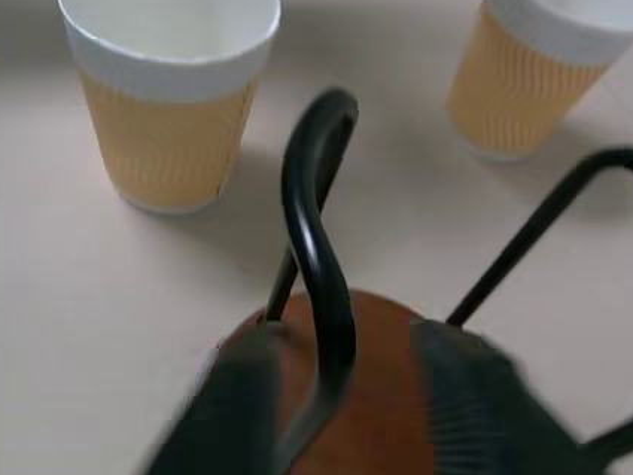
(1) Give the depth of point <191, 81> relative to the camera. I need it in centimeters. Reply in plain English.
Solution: In camera coordinates, point <191, 81> has a depth of 18.9cm.
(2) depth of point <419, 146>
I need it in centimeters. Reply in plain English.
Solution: The estimated depth of point <419, 146> from the camera is 31.3cm.
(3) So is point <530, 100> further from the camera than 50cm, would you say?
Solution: no
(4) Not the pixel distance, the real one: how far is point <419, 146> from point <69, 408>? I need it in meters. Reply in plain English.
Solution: A string stretched from point <419, 146> to point <69, 408> would measure 0.210m.
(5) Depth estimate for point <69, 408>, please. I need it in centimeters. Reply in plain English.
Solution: Point <69, 408> sits 19.8cm from the camera.
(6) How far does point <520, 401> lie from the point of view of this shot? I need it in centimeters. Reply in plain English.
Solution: Along the camera's viewing axis, point <520, 401> is 7.4cm out.
